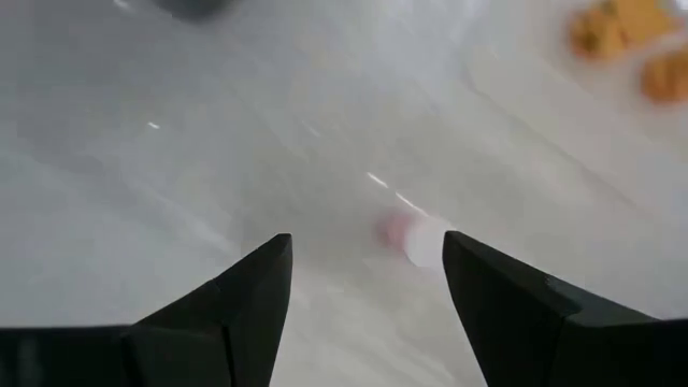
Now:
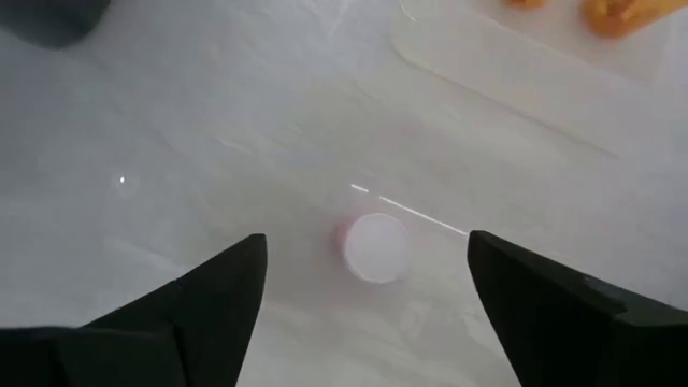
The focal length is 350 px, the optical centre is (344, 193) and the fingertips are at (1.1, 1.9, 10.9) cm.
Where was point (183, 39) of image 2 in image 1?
[294, 33]
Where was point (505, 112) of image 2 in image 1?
[554, 152]
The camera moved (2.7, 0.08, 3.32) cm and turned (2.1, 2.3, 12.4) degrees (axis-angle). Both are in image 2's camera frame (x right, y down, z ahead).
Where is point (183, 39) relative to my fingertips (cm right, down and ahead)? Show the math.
In image 1: (294, 33)
Lens distortion: small
Without the rotation = (294, 33) rotated by (-2.1, -2.3, -12.4) degrees = (249, 63)
Shift in x = 249 - 183 = 66 px
Pixels from centre = 249 - 344 = -95 px
Depth = (focal length × move right - pixels from centre × move ahead) / shift = (350 × 2.7 - (-95) × 3.32) / 66 = (945 - (-315.4)) / 66 = 1260.4 / 66 = 19.1 cm
Right of the camera = (x - centre x) × depth / focal length = (183 - 344) × 19.1 / 350 = -8.8 cm
Down from the camera = (y - centre y) × depth / focal length = (39 - 193) × 19.1 / 350 = -8.4 cm
Offset = (right, down, depth) - fingertips = (-8.8, -8.4, 19.1) - (1.1, 1.9, 10.9) = (-9.9, -10.3, 8.2) cm
Between the fingers? no
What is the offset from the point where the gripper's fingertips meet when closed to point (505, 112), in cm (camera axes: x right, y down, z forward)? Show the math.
In image 1: (554, 152)
Lens distortion: small
Without the rotation = (554, 152) rotated by (-2.1, -2.3, -12.4) degrees = (522, 124)
Shift in x = 522 - 505 = 17 px
Pixels from centre = 522 - 344 = 178 px
Depth = (focal length × move right - pixels from centre × move ahead) / shift = (350 × 2.7 - 178 × 3.32) / 17 = (945 - 590.96) / 17 = 354.04 / 17 = 20.8 cm
Right of the camera ≈ 9.7 cm
Down from the camera ≈ -4.9 cm
Offset = (right, down, depth) - fingertips = (9.7, -4.9, 20.8) - (1.1, 1.9, 10.9) = (8.6, -6.8, 9.9) cm
Between the fingers? no
